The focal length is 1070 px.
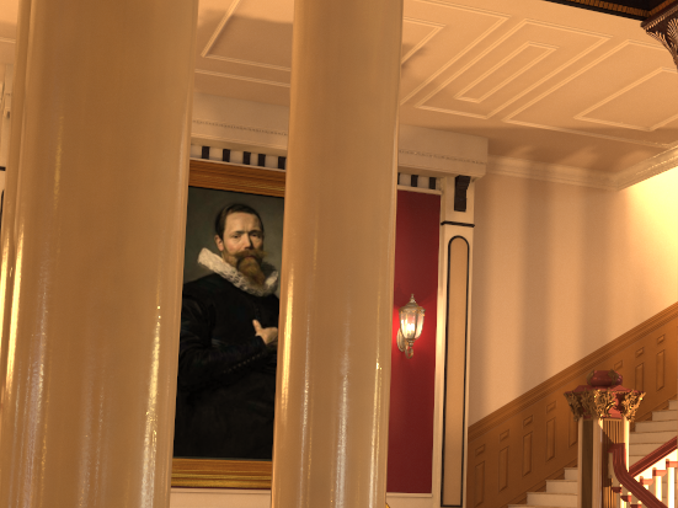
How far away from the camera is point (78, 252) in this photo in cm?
211

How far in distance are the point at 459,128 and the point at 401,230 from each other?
130cm

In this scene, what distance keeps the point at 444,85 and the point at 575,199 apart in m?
3.39

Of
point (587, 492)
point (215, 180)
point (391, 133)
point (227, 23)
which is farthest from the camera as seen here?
point (215, 180)

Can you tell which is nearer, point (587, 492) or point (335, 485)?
point (335, 485)

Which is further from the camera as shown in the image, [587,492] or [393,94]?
[587,492]

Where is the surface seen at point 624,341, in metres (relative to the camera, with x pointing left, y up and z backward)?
(-3.62, -1.10, -13.33)

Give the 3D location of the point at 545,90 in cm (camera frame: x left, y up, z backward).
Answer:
(-208, 164, -1098)

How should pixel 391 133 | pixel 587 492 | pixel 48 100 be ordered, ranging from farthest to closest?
pixel 587 492
pixel 391 133
pixel 48 100

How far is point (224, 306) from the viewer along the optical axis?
1142 centimetres

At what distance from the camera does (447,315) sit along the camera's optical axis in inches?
480

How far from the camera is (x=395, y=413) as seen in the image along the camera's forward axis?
38.9 ft

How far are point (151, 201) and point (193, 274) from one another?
926 centimetres

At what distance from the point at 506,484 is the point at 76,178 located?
11.0 m

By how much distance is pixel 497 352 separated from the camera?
12714 millimetres

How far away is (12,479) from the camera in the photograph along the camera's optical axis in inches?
80.7

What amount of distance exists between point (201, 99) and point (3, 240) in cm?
854

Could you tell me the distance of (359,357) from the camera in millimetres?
3142

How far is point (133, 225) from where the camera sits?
215 centimetres

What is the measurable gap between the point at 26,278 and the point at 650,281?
12.4 meters

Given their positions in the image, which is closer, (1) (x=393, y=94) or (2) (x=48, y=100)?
(2) (x=48, y=100)

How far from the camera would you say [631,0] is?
831 cm

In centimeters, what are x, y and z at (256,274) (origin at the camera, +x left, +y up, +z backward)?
(87, -23, -1160)
